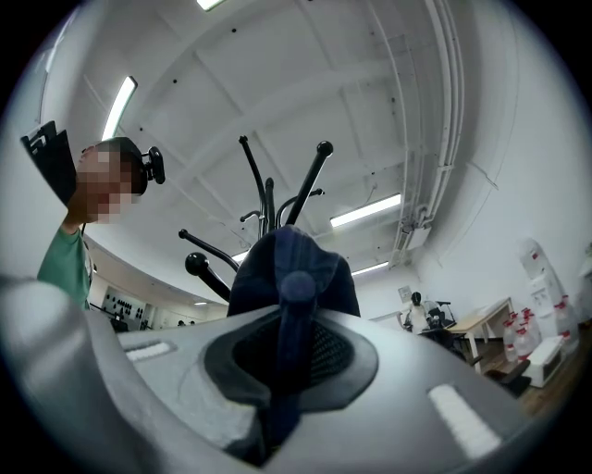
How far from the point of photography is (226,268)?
13.694ft

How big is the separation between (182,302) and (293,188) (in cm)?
655.7

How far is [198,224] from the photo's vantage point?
10.701 ft

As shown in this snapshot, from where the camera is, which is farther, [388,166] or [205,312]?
[205,312]

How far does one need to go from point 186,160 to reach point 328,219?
335.9 cm

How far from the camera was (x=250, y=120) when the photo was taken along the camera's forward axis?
1776 millimetres

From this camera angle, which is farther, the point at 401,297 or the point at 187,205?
the point at 401,297

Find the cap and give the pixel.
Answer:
(291, 264)

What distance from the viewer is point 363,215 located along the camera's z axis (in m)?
2.17

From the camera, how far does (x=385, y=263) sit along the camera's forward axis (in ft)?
12.28

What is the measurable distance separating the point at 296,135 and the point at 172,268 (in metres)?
4.23

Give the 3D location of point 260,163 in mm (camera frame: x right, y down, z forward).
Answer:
(-678, -1333, 2374)

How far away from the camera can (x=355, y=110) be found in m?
1.68

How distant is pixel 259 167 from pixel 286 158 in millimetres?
531

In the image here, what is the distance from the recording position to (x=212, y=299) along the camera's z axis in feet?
12.75

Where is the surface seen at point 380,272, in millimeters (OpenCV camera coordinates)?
(3179, 1417, 4756)

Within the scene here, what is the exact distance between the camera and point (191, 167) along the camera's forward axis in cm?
219.6

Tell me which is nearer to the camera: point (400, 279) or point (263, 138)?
point (263, 138)
